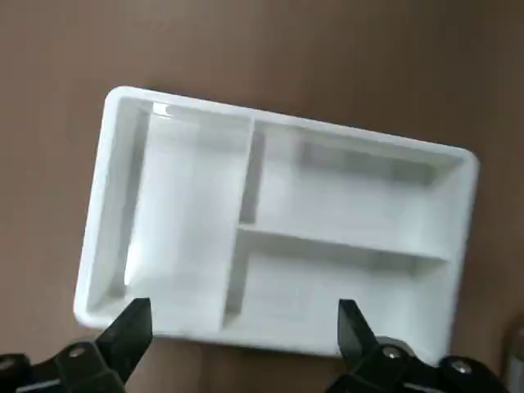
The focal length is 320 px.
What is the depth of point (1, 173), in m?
0.214
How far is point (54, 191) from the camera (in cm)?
21.7
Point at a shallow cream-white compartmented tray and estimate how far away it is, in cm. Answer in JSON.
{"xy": [274, 225], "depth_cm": 22.8}
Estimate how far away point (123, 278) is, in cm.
21.7
